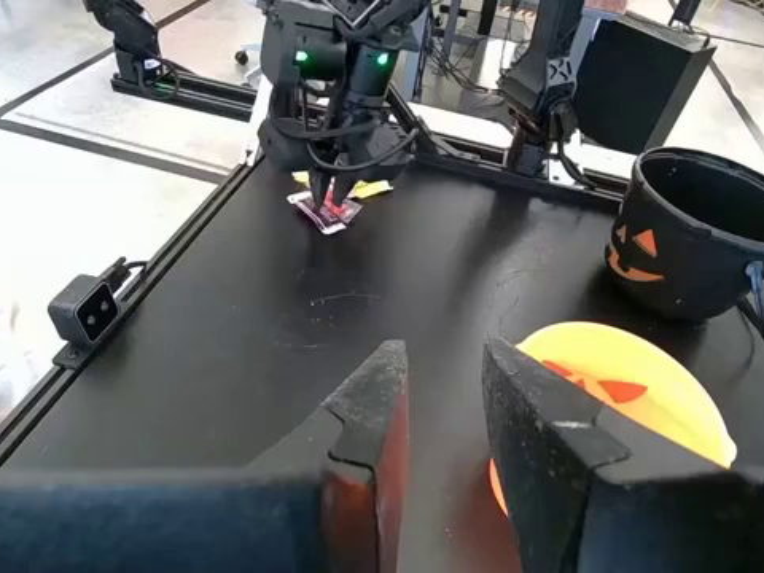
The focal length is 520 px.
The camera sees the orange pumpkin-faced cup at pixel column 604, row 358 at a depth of 15.8 inches.
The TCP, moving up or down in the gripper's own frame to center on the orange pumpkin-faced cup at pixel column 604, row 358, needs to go 5.5 inches down.
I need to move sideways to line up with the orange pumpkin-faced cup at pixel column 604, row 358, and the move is 6.0 inches to the right.
